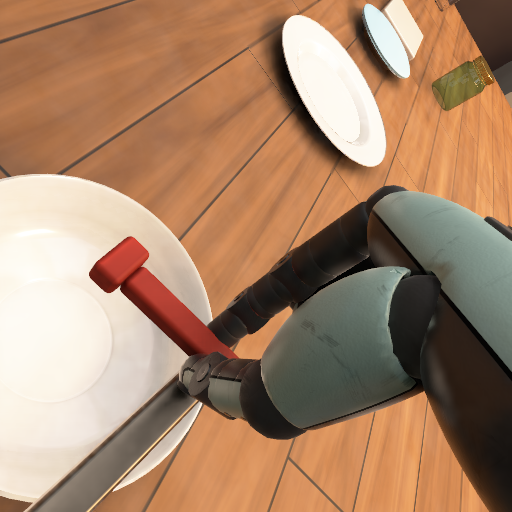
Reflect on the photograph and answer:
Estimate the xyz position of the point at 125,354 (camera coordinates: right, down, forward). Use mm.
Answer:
(-90, 68, 305)

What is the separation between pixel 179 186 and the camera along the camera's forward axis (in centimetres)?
41.1

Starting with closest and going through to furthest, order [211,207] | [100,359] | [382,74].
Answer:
[100,359]
[211,207]
[382,74]

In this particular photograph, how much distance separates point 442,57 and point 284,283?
5.131 feet

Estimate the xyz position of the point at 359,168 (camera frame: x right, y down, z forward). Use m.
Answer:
(0.164, -0.138, 0.701)

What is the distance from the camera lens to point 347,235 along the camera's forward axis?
124mm

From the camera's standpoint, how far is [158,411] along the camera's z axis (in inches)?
5.44

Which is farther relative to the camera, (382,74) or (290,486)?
(382,74)

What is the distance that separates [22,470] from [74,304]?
4.11 inches

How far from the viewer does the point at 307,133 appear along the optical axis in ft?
2.032

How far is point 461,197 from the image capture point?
104.4 cm

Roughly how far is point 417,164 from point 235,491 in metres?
0.754

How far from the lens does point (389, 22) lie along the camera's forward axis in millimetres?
1001

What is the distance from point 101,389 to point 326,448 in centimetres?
24.3

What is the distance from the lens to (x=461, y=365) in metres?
0.062

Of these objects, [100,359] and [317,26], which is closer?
[100,359]

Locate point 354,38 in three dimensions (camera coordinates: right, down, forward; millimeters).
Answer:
(199, -439, 894)

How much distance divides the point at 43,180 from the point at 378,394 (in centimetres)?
24.1

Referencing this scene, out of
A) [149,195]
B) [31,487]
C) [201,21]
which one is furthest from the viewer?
[201,21]

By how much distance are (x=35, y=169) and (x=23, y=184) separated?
0.073 m

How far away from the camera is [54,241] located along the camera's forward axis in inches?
11.46

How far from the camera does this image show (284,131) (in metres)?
0.577

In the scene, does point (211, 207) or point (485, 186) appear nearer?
point (211, 207)
